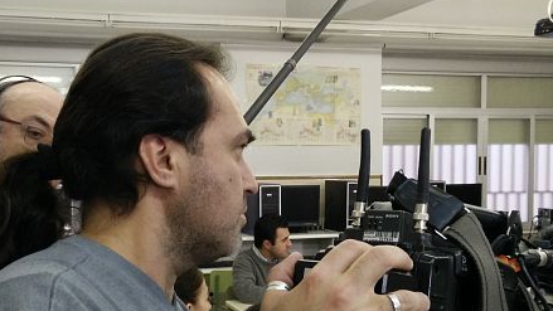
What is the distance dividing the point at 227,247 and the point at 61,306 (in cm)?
27

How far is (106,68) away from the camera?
0.88 m

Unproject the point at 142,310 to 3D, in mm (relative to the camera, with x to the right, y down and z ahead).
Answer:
(-147, 170, 787)

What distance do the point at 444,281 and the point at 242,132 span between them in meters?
0.32

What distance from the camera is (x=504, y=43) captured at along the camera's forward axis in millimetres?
7828

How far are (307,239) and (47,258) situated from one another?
6777 mm

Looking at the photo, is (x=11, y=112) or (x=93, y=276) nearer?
(x=93, y=276)

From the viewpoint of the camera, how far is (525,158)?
873 cm

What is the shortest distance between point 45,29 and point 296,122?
2.62 meters

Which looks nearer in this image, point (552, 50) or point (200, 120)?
point (200, 120)

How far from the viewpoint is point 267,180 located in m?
7.43

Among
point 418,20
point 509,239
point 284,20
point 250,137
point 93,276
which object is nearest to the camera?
point 93,276

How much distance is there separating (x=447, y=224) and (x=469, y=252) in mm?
65

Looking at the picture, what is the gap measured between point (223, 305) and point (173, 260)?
15.5 feet

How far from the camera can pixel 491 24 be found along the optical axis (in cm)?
802

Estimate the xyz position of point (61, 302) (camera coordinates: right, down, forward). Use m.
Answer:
(-0.21, 0.14, 0.68)

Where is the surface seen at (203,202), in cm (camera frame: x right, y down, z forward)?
(-9, 6, 87)

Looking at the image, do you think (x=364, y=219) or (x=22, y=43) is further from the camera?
(x=22, y=43)

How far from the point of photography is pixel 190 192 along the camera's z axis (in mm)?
862

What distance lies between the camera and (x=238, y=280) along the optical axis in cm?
494

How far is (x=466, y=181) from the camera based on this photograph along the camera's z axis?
8470 mm

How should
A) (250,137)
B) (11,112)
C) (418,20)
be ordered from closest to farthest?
(250,137) → (11,112) → (418,20)

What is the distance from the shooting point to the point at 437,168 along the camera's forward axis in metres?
8.44
